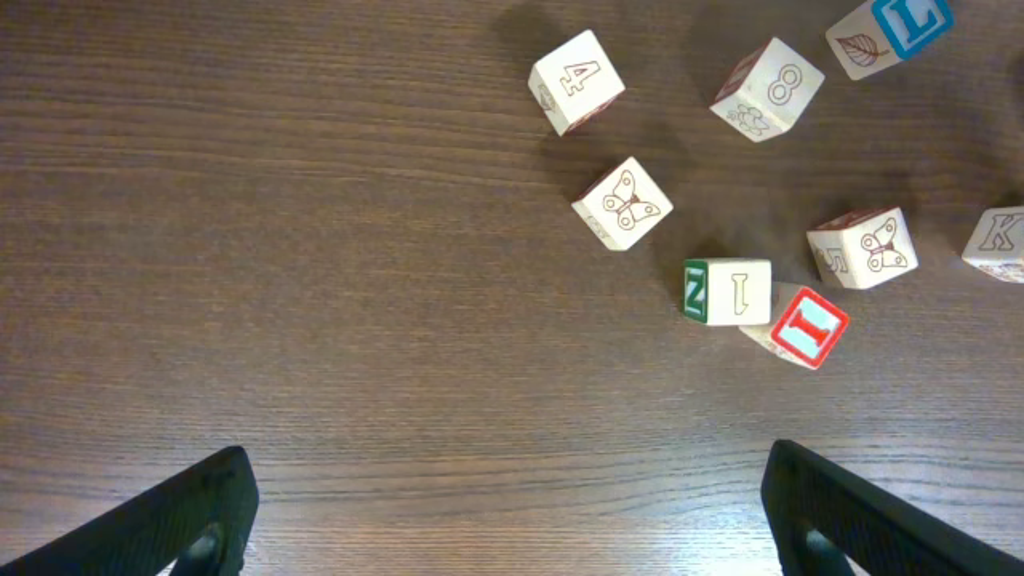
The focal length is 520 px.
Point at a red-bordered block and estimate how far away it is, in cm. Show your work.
Location: (812, 325)
Edge pixels: (792, 354), (827, 301)
Apparent size = √((827 - 792)² + (354 - 301)²) = 64 px
Actual size ≈ 3.0 cm
Distance from the camera = focal length × actual size / apparent size = 520 × 3.0 / 64 = 24.4 cm
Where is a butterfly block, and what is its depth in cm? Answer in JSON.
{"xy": [773, 82], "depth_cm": 23.1}
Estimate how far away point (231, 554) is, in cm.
8.7
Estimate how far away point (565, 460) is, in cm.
27.2
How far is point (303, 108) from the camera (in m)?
0.248
